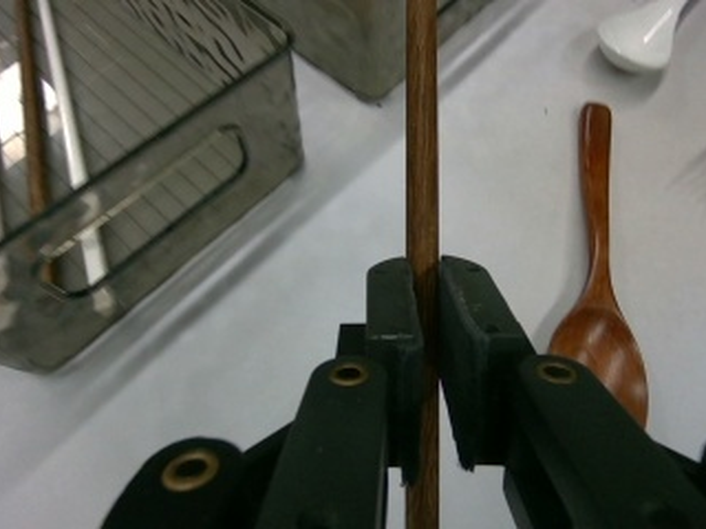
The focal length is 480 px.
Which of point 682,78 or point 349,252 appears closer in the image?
point 349,252

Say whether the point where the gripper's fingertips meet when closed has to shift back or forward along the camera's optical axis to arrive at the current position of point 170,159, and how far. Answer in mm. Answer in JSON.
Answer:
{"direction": "forward", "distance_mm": 51}

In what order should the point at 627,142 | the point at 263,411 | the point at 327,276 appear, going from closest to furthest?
the point at 263,411 → the point at 327,276 → the point at 627,142

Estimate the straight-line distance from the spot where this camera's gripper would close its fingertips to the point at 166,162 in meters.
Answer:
0.10

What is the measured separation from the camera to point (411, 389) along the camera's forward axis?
0.236 ft

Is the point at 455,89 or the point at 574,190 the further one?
the point at 455,89

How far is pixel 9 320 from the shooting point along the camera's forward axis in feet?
0.53

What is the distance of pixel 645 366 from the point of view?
20.1cm

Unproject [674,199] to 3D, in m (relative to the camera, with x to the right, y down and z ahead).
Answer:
(0.165, -0.033, 0.234)

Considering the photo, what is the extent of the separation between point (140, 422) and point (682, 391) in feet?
0.75

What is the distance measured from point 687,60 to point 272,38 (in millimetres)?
247

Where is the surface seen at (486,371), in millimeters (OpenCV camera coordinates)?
(20, 16, 70)

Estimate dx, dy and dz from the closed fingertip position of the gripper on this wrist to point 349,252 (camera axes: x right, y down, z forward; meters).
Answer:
(-0.018, -0.013, 0.111)

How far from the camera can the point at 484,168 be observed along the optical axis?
9.50 inches

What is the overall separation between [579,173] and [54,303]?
0.780 feet

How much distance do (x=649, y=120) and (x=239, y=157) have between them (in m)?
0.22

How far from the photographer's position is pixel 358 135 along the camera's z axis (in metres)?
0.25

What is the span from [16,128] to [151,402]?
6.20 inches

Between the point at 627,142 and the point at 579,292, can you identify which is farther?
the point at 627,142

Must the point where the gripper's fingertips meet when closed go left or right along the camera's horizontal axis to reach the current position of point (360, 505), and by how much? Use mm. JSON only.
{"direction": "left", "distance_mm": 16}

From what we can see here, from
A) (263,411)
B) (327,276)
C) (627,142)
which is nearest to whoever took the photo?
(263,411)

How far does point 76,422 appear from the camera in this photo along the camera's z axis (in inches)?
7.68

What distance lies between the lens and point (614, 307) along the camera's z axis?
0.655ft

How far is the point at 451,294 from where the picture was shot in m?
0.08

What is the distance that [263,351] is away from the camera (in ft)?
0.68

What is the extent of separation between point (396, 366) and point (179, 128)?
0.12 m

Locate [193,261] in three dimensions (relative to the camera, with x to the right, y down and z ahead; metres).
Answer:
(-0.072, -0.001, 0.221)
